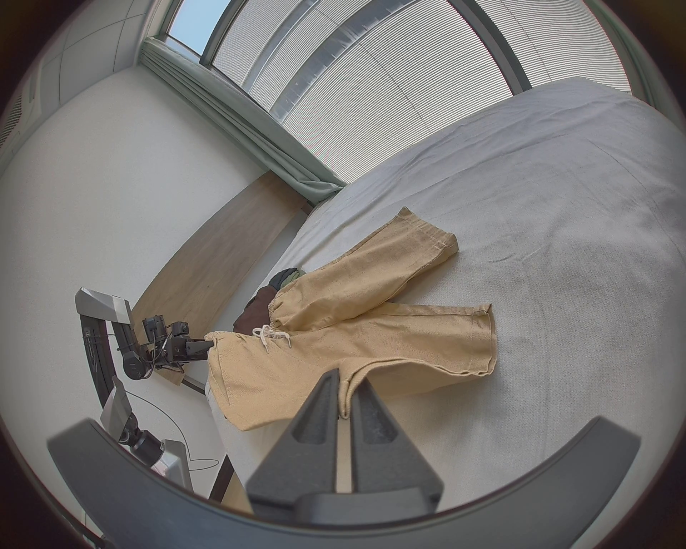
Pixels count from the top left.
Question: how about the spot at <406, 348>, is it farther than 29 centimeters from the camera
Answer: no

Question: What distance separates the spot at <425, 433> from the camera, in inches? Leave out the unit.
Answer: 5.3

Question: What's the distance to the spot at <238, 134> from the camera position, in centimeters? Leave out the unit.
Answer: 101.9

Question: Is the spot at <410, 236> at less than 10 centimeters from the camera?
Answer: no

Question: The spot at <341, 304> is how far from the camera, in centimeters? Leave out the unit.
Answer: 31.9

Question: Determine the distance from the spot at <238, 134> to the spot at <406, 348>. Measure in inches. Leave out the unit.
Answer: 62.7

